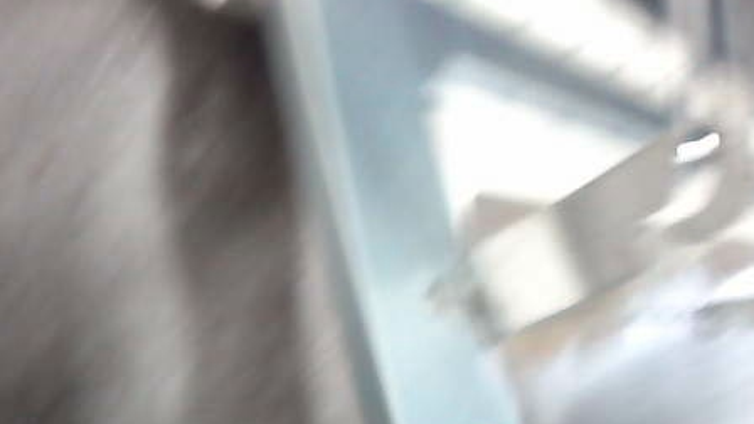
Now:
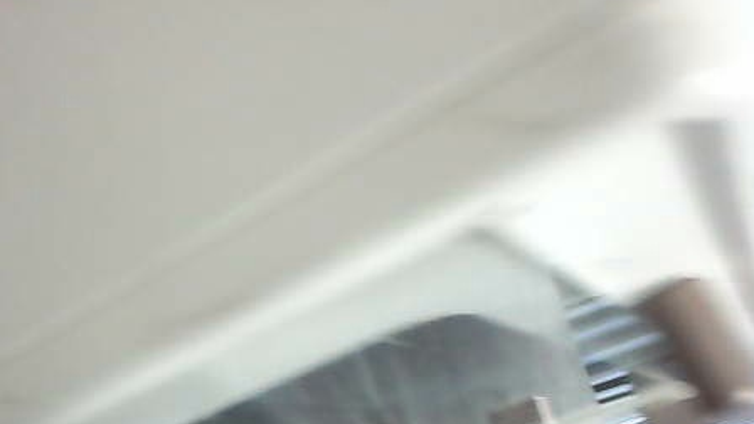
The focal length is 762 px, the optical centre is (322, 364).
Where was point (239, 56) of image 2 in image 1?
out of view
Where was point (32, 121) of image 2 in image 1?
out of view
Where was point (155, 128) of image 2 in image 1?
out of view
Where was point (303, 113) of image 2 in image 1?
out of view
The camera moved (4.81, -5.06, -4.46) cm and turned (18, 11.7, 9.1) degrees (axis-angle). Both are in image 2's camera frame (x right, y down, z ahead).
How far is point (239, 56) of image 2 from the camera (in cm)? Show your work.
In image 1: out of view, so can't triangulate
Depth by eye ~ 10.3 cm
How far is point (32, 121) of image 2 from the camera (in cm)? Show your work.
In image 1: out of view, so can't triangulate
Depth by eye ~ 12.6 cm
